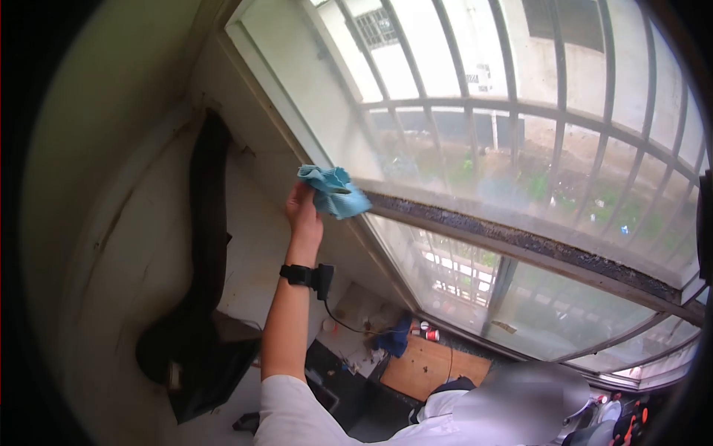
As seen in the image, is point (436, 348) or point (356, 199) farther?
point (436, 348)

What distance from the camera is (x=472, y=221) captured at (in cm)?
42.4

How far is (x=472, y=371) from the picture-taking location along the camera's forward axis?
111.3cm

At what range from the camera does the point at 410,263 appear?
116.0 centimetres

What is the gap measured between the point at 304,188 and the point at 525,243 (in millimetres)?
445

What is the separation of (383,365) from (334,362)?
1.210 ft

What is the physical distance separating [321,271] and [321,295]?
0.046 meters

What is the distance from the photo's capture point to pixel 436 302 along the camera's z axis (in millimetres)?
1412

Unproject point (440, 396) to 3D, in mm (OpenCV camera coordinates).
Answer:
(197, 459, 478)

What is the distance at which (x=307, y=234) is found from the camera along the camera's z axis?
42.0 centimetres

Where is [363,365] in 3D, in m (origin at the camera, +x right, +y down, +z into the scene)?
(-0.035, 0.965, 1.408)

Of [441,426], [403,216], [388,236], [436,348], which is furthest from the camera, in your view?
[436,348]

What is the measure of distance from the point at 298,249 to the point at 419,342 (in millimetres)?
1276

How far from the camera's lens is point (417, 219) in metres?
0.493

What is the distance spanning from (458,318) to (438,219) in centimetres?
108.0

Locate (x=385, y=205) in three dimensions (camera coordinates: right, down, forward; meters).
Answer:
(0.042, -0.054, 0.547)

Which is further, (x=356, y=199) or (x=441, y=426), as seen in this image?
(x=356, y=199)

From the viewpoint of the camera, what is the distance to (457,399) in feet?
1.425

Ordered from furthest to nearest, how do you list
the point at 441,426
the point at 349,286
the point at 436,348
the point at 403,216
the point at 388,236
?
the point at 349,286, the point at 436,348, the point at 388,236, the point at 403,216, the point at 441,426

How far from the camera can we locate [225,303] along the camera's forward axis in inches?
41.47

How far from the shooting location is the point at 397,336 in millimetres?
1356

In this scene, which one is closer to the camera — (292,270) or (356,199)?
(292,270)

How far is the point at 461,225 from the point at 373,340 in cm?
126.3
